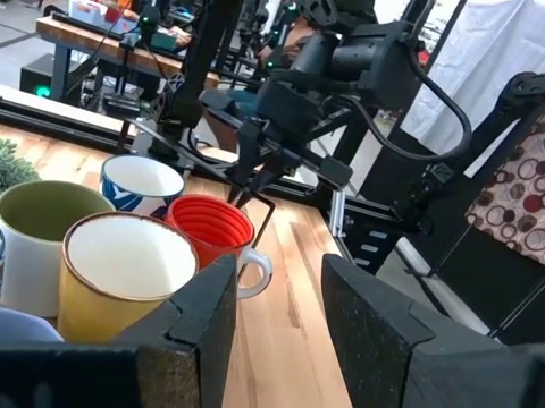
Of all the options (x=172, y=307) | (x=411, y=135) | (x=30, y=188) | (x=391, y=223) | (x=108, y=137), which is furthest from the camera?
(x=411, y=135)

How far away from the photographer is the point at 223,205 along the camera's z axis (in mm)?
380

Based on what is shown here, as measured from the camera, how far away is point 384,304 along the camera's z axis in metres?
0.07

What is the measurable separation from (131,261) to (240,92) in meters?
1.70

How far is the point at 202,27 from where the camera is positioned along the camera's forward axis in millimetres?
602

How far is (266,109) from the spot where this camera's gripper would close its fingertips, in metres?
0.27

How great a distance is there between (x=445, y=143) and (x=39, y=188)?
263.7cm

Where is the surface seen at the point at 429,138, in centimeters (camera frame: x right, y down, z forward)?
(110.7, -46.2, 266.3)

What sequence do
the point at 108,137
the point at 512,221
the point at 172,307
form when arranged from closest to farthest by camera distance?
the point at 172,307, the point at 108,137, the point at 512,221

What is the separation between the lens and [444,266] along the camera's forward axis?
8.247ft

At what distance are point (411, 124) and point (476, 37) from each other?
678 mm

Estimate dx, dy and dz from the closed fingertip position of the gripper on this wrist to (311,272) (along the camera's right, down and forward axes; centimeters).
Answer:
(6.1, 9.5, 50.9)

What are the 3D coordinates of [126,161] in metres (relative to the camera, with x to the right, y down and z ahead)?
(-0.155, -0.045, 0.382)

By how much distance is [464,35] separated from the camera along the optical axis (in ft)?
8.12

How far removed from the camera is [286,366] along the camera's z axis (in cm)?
43.1

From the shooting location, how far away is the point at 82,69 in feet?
6.71

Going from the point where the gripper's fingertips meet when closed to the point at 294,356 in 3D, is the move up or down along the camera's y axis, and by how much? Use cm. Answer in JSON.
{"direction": "down", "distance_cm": 16.7}

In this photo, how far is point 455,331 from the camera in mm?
64

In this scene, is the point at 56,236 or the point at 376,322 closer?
the point at 376,322

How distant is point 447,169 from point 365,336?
83.1cm

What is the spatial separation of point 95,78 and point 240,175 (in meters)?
2.83

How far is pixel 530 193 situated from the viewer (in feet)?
6.67

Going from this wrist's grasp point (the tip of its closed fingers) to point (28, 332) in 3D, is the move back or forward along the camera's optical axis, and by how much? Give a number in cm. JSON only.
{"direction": "forward", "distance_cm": 9.9}

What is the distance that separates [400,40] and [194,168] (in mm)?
508

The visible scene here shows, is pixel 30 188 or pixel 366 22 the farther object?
pixel 366 22

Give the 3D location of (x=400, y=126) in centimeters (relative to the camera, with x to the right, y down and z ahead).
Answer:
(100.4, -61.5, 296.9)

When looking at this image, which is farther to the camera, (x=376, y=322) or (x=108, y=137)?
(x=108, y=137)
